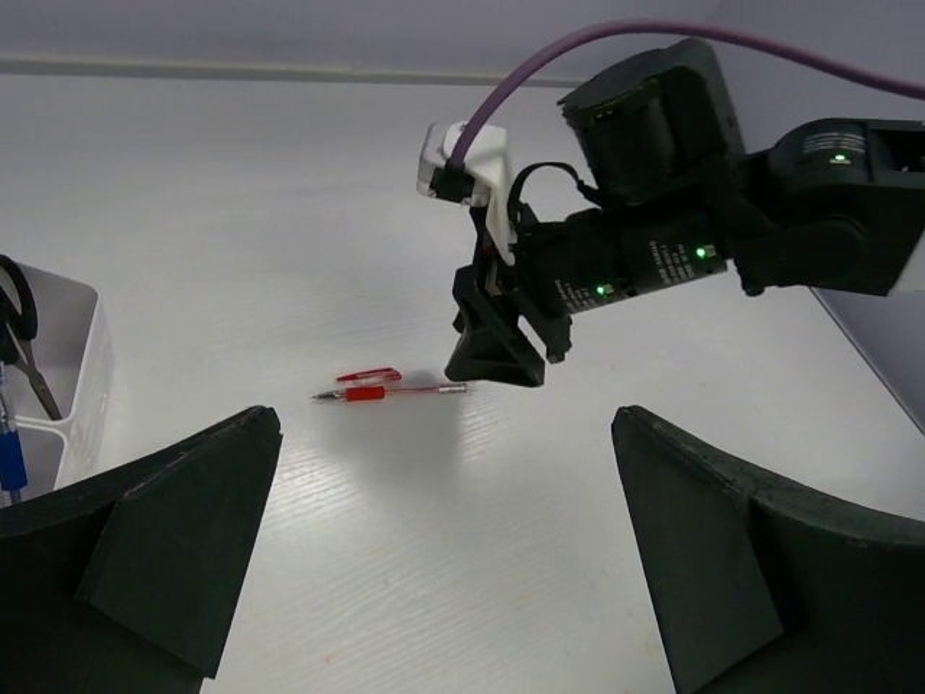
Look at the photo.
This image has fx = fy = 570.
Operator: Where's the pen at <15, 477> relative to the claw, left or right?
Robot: left
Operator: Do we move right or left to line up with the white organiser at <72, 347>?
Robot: left
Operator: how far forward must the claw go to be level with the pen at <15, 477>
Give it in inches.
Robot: 1.8 in
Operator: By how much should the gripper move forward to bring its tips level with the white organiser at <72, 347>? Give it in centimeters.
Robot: 14.6 cm
